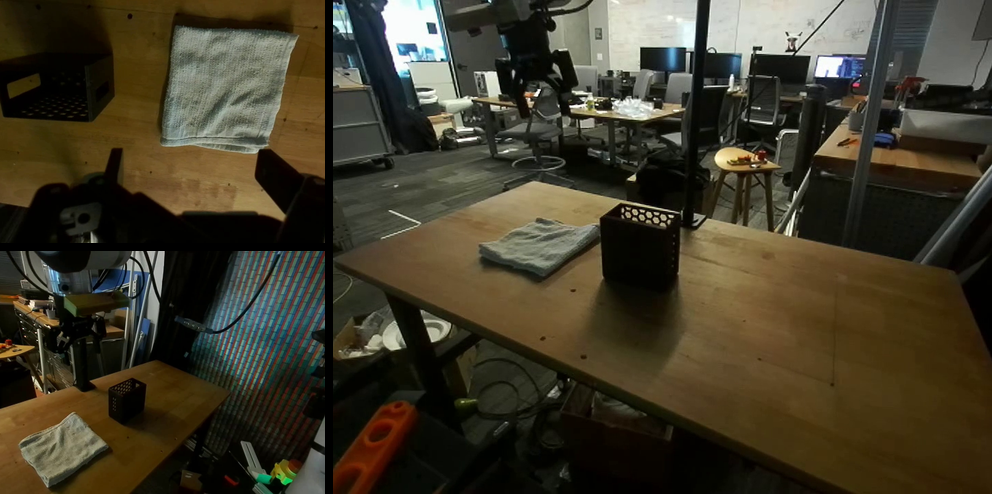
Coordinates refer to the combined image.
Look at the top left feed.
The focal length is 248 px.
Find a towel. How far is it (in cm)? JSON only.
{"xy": [224, 89], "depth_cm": 43.1}
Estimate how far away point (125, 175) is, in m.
0.536
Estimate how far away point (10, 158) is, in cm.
55.7
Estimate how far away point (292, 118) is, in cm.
44.1
